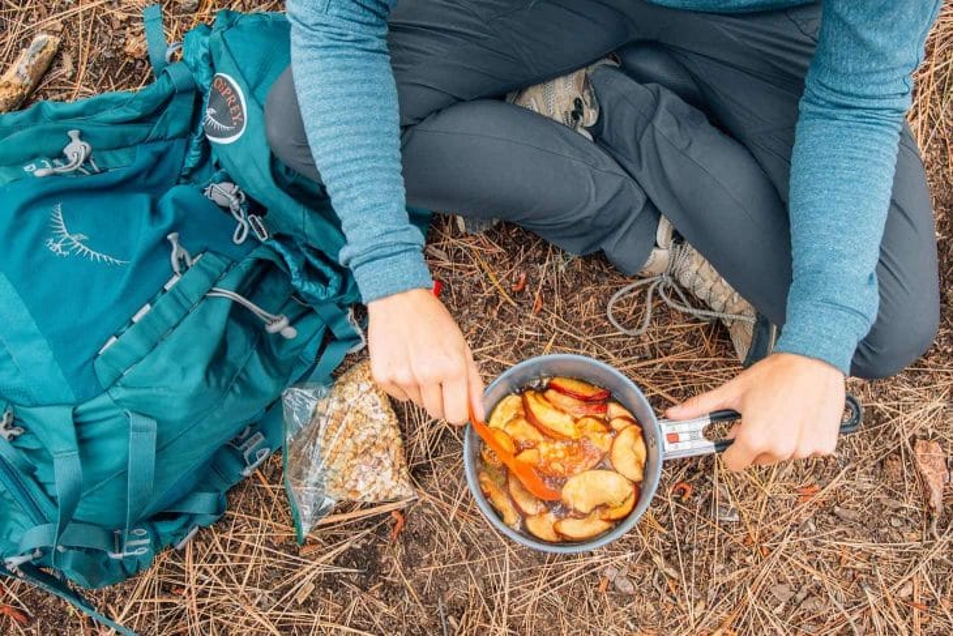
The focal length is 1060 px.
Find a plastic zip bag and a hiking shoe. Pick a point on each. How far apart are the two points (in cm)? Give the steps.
Plastic zip bag: pixel (341, 447), depth ~ 103.6 cm
Hiking shoe: pixel (705, 289), depth ~ 100.0 cm
Offset across the image ~ 38.0 cm
Depth offset = 103.6 - 100.0 = 3.6 cm
Total distance = sqrt(offset across the image**2 + depth offset**2) = sqrt(38.0**2 + 3.6**2) = 38.2 cm
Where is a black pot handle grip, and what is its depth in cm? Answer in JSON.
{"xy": [696, 438], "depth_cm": 82.8}
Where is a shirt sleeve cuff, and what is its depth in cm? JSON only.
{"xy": [823, 333], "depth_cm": 76.5}
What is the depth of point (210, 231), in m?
0.95
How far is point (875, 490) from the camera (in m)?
1.02
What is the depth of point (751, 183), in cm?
90.5
